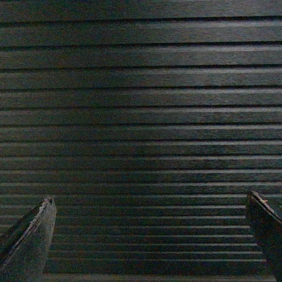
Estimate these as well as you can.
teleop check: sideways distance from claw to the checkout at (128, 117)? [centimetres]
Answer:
0.7 centimetres left
